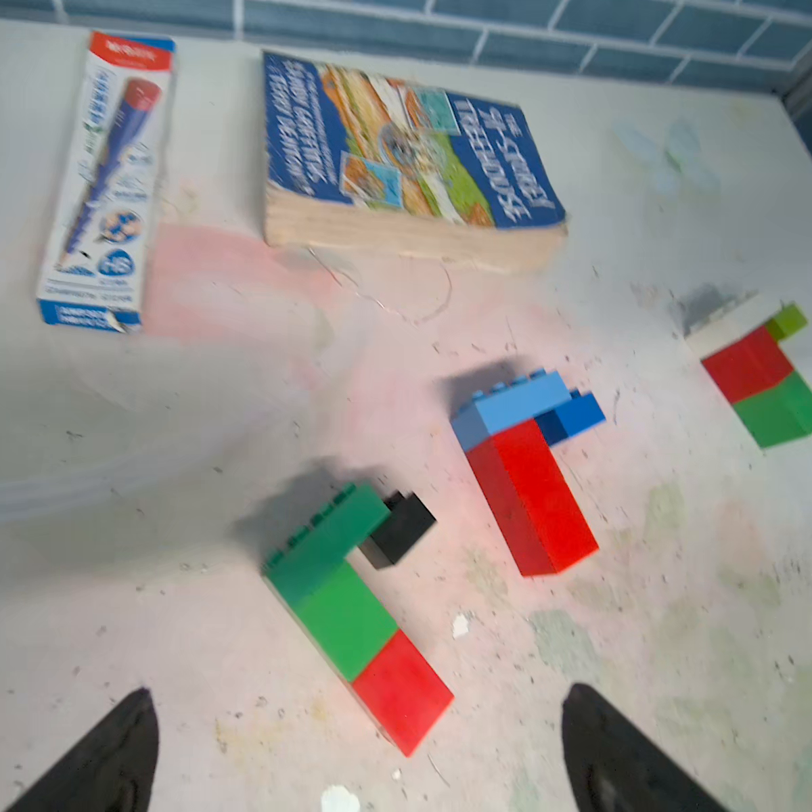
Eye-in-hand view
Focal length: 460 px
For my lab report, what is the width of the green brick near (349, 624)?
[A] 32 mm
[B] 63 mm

[A] 32 mm

